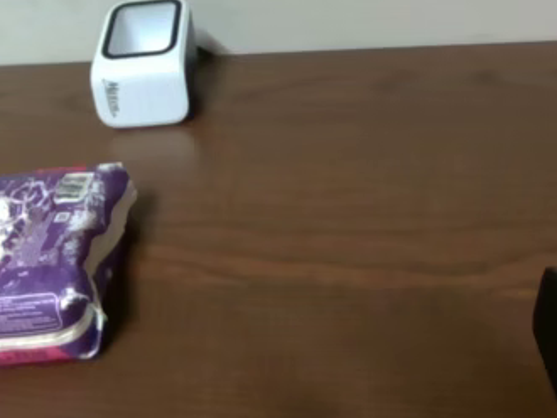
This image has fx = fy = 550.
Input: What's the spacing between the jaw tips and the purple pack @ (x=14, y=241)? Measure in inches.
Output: 9.5 inches.
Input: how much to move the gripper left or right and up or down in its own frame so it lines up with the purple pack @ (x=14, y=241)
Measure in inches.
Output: Left by 5.0 inches, down by 4.3 inches.
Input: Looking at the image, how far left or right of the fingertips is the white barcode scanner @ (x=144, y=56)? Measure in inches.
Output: Left by 3.6 inches.
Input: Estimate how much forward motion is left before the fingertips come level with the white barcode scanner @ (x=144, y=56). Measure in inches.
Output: 16.0 inches.
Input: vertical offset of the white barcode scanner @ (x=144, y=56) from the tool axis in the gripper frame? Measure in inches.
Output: Down by 2.9 inches.
